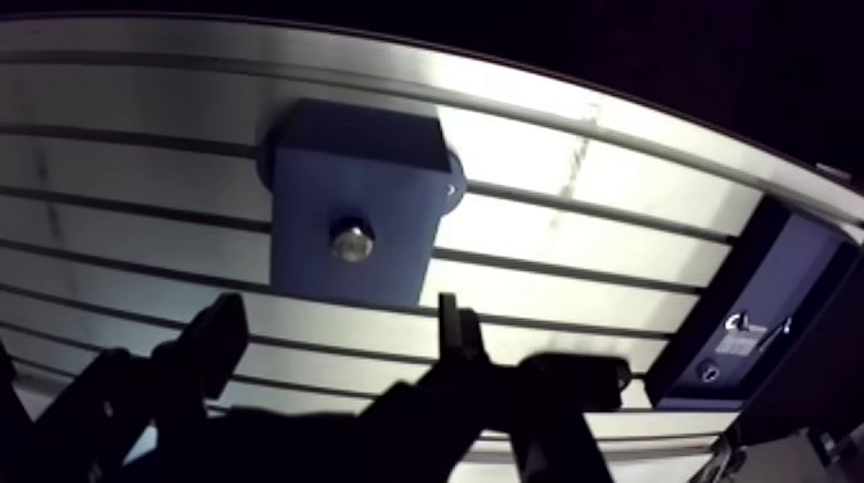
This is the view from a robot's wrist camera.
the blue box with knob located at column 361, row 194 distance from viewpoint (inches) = 8.2
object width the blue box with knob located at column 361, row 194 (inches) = 2.9
